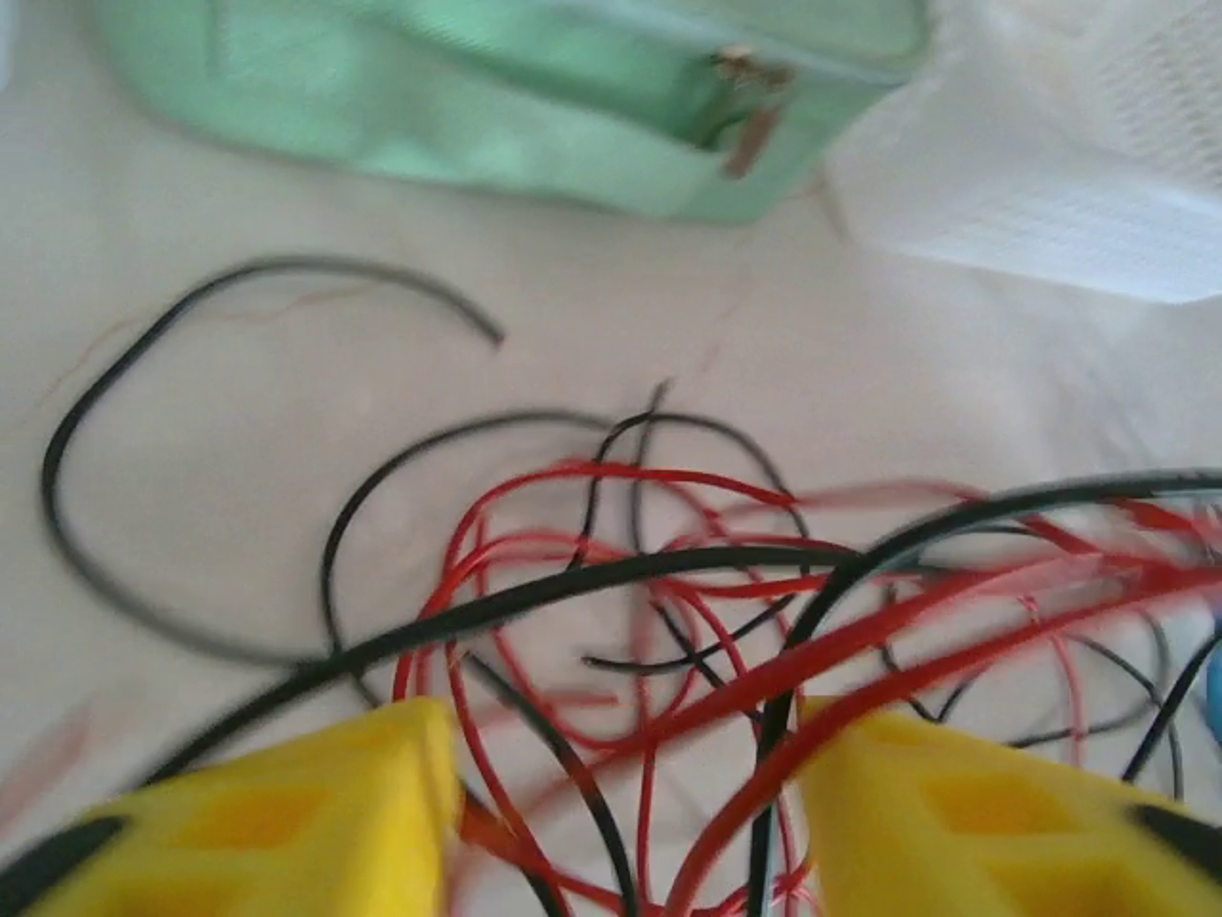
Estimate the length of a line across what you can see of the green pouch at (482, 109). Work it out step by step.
Physical span ≈ 22.0 cm
Edges: (157, 109), (863, 109)
Span in the image = 863 - 157 = 706 px
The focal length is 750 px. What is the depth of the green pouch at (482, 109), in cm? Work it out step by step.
Distance from the camera = focal length × physical span / span in the image = 750 × 22.0 / 706 = 23.4 cm
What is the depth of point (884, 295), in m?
0.34
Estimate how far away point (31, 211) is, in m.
0.20
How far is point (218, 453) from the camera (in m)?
0.20
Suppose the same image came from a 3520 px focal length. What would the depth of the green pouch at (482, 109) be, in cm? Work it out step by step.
Distance from the camera = focal length × physical span / span in the image = 3520 × 22.0 / 706 = 109.7 cm
